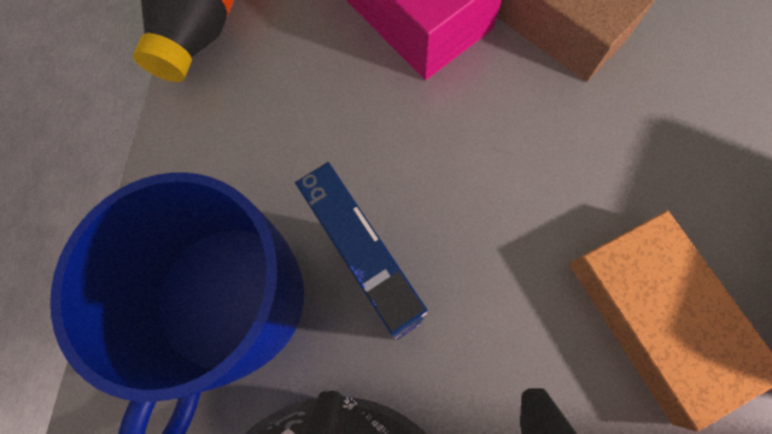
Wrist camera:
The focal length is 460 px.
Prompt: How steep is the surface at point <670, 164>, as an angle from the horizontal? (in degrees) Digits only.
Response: 0

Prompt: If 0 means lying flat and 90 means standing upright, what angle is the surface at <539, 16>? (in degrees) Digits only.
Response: 90

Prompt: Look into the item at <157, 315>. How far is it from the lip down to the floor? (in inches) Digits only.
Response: 2.8

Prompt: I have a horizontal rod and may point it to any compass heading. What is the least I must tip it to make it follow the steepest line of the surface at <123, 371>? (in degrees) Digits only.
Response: 89

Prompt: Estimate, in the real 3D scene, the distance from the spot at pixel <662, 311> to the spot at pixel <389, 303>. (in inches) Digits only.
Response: 6.2

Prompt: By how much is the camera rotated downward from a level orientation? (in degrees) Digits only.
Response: 74

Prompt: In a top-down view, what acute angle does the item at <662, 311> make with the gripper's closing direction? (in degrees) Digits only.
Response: 64

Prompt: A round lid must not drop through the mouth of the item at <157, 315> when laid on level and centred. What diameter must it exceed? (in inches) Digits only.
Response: 3.4

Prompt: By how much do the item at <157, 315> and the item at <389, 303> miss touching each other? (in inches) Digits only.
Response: 0.8

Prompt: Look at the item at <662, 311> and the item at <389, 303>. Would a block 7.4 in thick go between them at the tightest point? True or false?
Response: False

